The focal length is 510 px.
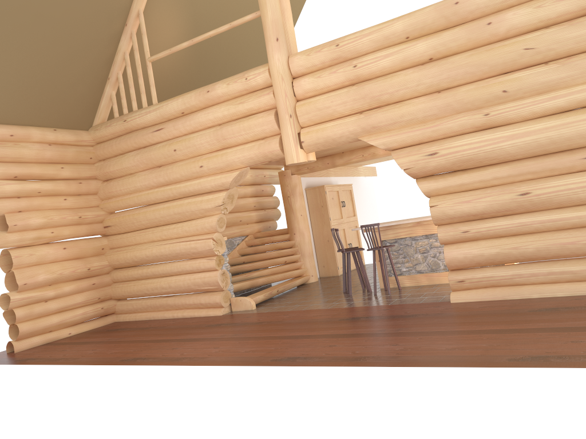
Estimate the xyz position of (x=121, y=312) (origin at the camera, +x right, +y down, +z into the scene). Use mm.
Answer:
(-3886, 2121, 11506)

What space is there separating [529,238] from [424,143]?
207 cm

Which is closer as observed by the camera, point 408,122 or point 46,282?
point 408,122

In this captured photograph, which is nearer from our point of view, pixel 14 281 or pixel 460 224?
pixel 460 224

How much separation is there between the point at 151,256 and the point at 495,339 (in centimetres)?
739

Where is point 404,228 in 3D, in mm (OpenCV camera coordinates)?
(2146, 181, 9734)

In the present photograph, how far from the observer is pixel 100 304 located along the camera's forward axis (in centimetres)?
1125

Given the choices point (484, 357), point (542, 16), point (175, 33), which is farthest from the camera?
point (175, 33)

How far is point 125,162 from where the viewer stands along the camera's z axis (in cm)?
1099

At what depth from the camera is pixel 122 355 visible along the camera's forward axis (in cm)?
775

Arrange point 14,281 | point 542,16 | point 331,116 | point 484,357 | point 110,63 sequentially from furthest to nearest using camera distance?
point 110,63
point 14,281
point 331,116
point 542,16
point 484,357

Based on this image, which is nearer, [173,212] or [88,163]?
[173,212]

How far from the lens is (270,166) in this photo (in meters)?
14.5

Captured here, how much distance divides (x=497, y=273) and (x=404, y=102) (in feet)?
9.66

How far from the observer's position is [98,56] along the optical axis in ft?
35.3

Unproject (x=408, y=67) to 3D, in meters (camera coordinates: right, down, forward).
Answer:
(1.81, -2.39, 7.98)

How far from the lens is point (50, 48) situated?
9835mm

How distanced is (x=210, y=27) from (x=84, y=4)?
3.62m

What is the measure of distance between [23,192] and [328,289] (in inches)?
256

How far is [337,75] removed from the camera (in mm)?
8448

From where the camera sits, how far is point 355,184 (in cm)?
1660

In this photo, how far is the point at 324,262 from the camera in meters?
13.5

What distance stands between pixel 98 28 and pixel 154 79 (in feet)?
6.83
